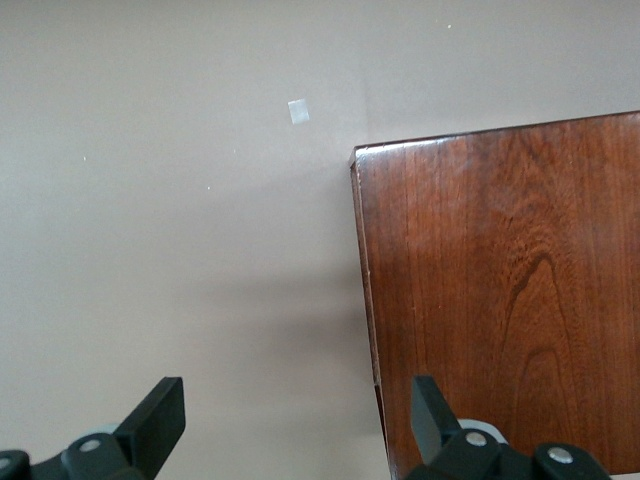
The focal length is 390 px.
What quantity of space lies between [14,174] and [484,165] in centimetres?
63.4

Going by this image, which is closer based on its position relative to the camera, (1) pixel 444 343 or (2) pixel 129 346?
(1) pixel 444 343

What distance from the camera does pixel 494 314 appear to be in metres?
0.354

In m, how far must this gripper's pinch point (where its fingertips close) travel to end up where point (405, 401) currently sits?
0.242

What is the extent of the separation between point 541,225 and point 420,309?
130 millimetres

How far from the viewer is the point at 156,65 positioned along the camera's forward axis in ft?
1.751

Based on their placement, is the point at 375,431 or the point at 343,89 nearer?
the point at 343,89

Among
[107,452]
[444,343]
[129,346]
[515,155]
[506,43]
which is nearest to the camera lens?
[107,452]

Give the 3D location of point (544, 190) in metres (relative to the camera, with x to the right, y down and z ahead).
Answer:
(0.194, -0.047, 0.337)

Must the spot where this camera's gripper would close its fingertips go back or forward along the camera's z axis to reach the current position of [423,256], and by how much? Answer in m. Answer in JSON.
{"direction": "forward", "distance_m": 0.185}

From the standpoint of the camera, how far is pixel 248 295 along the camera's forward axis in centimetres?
57.8

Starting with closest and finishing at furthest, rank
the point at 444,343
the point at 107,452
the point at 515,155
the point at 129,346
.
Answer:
the point at 107,452
the point at 515,155
the point at 444,343
the point at 129,346

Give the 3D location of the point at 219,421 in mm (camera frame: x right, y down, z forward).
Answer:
(-163, 280, 608)

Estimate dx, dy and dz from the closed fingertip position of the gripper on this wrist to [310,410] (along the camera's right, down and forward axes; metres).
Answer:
(-0.009, 0.196, 0.437)

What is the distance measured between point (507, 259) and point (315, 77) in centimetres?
35.2

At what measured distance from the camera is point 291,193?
0.555m

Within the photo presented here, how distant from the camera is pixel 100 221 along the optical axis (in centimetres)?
56.8

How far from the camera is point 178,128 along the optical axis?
1.789ft

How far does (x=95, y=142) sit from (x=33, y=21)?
17.7cm

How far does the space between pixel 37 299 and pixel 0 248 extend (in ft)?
0.303

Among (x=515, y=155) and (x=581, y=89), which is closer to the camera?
(x=515, y=155)

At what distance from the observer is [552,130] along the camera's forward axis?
1.082ft

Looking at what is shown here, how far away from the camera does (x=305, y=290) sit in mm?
574

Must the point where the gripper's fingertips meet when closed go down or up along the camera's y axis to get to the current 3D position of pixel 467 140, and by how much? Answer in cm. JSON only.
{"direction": "up", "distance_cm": 15.2}

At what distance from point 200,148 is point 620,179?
1.606 ft

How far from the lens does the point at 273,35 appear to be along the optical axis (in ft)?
1.719

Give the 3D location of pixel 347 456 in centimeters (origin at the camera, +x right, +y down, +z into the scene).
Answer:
(3.9, 33.6, 61.1)
